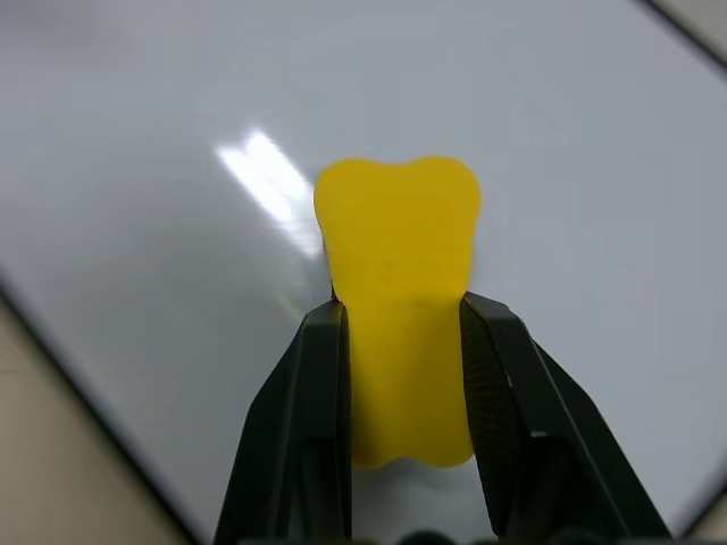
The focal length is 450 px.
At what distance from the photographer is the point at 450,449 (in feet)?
0.29

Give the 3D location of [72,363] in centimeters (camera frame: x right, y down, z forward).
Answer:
(-6.5, 2.1, 10.1)

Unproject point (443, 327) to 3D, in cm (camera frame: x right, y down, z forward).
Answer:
(1.8, 1.2, 9.4)

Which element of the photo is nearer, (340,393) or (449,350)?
(340,393)

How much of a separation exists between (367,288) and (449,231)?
2.2 cm

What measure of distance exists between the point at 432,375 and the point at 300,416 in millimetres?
37

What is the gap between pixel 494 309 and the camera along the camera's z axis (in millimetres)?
84

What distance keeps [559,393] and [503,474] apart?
15 mm

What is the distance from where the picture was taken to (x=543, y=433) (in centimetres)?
6.1

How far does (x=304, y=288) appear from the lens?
117 millimetres

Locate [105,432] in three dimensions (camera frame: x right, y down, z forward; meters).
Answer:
(-0.056, 0.035, 0.098)

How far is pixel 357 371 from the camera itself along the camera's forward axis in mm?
92

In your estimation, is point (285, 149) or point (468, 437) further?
point (285, 149)

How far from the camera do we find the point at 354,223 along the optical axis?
9.9 centimetres

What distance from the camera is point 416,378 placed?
9.2cm

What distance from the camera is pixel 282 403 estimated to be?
6.7 cm

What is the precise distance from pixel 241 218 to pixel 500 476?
8.5cm

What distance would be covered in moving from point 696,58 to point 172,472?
0.20m

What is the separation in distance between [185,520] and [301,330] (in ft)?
0.18

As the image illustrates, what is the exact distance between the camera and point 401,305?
0.10 meters
